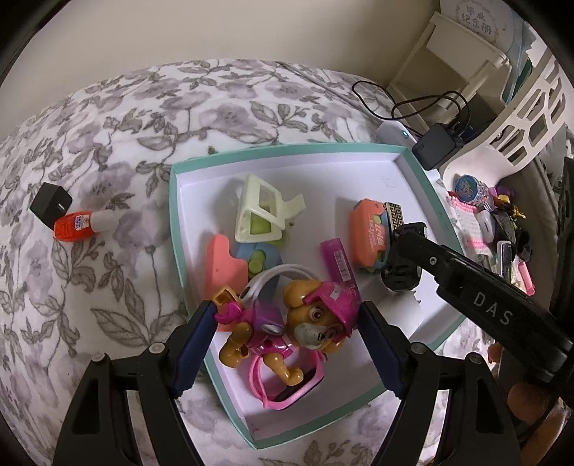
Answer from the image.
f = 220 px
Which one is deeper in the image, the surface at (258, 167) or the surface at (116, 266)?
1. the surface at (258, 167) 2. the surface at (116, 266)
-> 1
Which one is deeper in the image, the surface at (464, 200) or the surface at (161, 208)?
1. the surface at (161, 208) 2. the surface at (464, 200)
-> 2
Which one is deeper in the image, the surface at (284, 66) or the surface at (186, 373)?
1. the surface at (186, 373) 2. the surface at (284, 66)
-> 2
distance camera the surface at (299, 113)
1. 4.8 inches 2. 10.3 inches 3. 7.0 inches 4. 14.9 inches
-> 2
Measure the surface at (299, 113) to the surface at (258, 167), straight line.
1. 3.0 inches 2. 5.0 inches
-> 2
